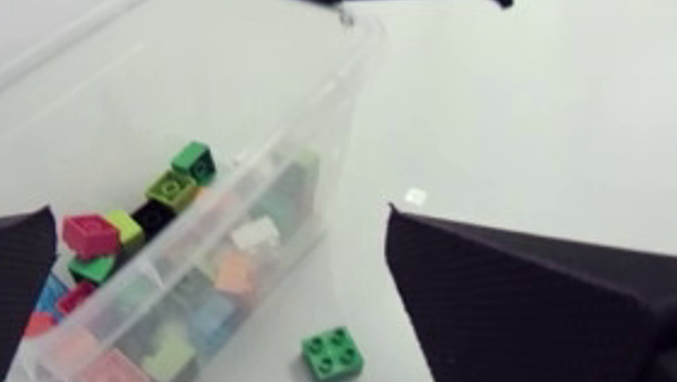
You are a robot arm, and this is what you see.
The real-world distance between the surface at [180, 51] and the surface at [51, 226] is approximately 0.338 m.
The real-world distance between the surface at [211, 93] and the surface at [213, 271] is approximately 0.205 m.
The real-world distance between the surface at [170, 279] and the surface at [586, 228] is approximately 0.366 m.
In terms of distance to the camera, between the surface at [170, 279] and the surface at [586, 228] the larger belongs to the surface at [586, 228].
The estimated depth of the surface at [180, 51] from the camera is 0.413 m.
